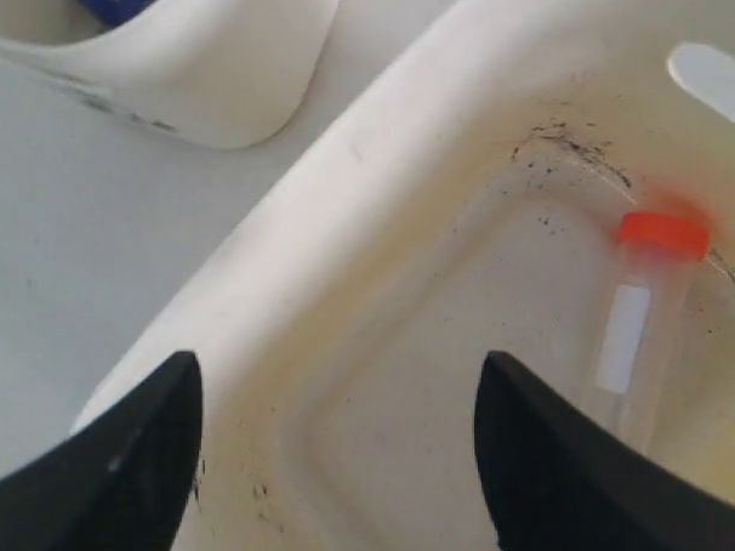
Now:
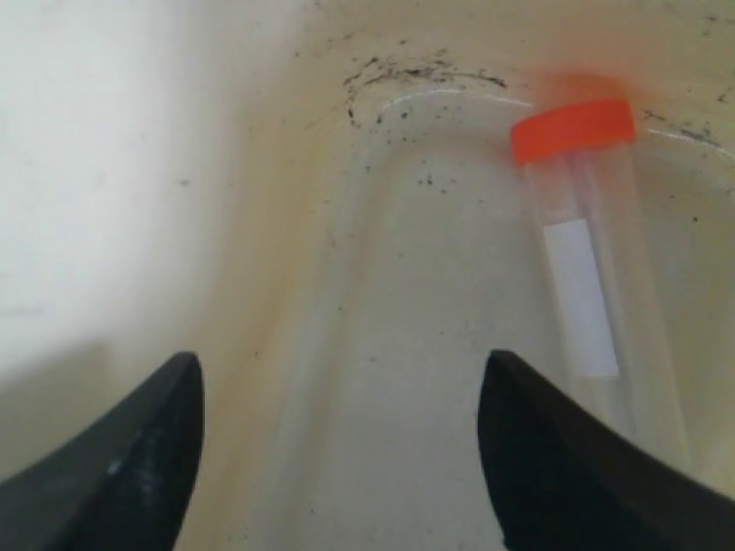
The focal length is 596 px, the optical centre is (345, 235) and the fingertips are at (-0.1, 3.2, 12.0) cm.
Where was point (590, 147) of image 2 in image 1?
[672, 249]
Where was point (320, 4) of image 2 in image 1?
[575, 77]
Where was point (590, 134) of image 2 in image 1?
[678, 239]
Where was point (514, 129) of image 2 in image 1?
[629, 214]
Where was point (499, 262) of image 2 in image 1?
[569, 295]
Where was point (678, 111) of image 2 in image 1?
[733, 259]
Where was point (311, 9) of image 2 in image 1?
[568, 77]
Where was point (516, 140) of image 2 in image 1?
[626, 221]
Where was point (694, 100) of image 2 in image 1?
out of view
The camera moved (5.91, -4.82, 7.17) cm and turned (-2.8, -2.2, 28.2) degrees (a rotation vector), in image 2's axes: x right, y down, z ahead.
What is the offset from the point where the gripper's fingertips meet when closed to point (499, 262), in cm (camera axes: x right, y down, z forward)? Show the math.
Same point in image 1: (569, 295)
Lens distortion: small
With the camera's turn undone = (569, 295) rotated by (2.8, 2.2, -28.2) degrees = (590, 147)
Shift in y = 147 - 262 = -115 px
Pixels from centre = 147 - 235 = -88 px
Depth = (focal length * move down - pixels from centre * move ahead) / shift = (596 * (-4.82) - (-88) * 7.17) / (-115) = (-2872.72 - (-630.96)) / (-115) = -2241.76 / (-115) = 19.5 cm
Right of the camera = (x - centre x) * depth / focal length = (499 - 345) * 19.5 / 596 = 5.0 cm
Down from the camera = (y - centre y) * depth / focal length = (262 - 235) * 19.5 / 596 = 0.9 cm
From the fingertips = (right, down, depth) - fingertips = (5.0, 0.9, 19.5) - (-0.1, 3.2, 12.0) = (5.1, -2.3, 7.5) cm
Between the fingers? no
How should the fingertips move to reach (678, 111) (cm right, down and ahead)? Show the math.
Same point in image 1: (733, 259)
Lens distortion: small
With the camera's turn undone = (733, 259) rotated by (2.8, 2.2, -28.2) degrees = (725, 33)
Shift in y = 33 - 111 = -78 px
Pixels from centre = 33 - 235 = -202 px
Depth = (focal length * move down - pixels from centre * move ahead) / shift = (596 * (-4.82) - (-202) * 7.17) / (-78) = (-2872.72 - (-1448.34)) / (-78) = -1424.38 / (-78) = 18.3 cm
Right of the camera = (x - centre x) * depth / focal length = (678 - 345) * 18.3 / 596 = 10.2 cm
Down from the camera = (y - centre y) * depth / focal length = (111 - 235) * 18.3 / 596 = -3.8 cm
From the fingertips = (right, down, depth) - fingertips = (10.2, -3.8, 18.3) - (-0.1, 3.2, 12.0) = (10.3, -7.0, 6.3) cm
Between the fingers? no
